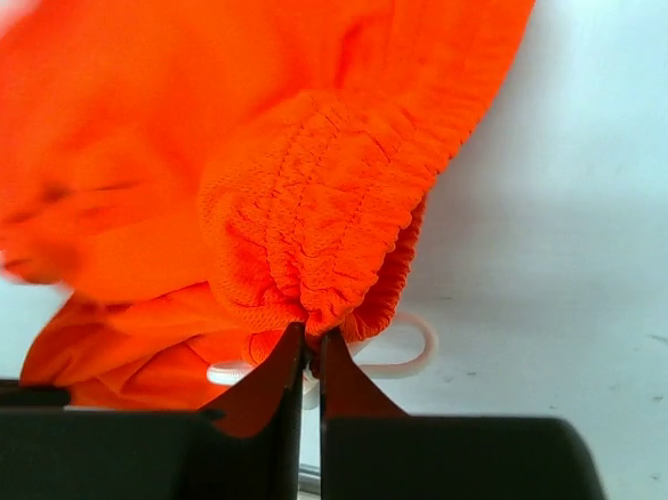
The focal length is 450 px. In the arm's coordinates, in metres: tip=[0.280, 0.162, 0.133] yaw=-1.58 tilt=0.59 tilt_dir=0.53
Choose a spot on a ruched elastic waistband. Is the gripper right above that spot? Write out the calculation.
Ruched elastic waistband: at (313, 226)
Going straight down, the gripper lands at: (392, 233)
Error right in the picture ≈ -0.010 m
Error up in the picture ≈ 0.028 m
Picture right, in the arm's axes = (cos(yaw), sin(yaw)) = (cos(-1.58), sin(-1.58)) = (-0.009, -1.000)
Picture up, in the arm's axes = (-sin(yaw), cos(yaw)) = (1.000, -0.009)
Move = error right × picture right + error up × picture up = -0.010 × (-0.009, -1.000) + 0.028 × (1.000, -0.009) = (0.028, 0.010) m
Target = tip + move = (0.280, 0.162) + (0.028, 0.010) = (0.308, 0.172) m
Distance to move = √(0.028² + 0.010²) = 0.030 m
Lined up (within 0.02 m)? 0.030 ≥ 0.02, so no
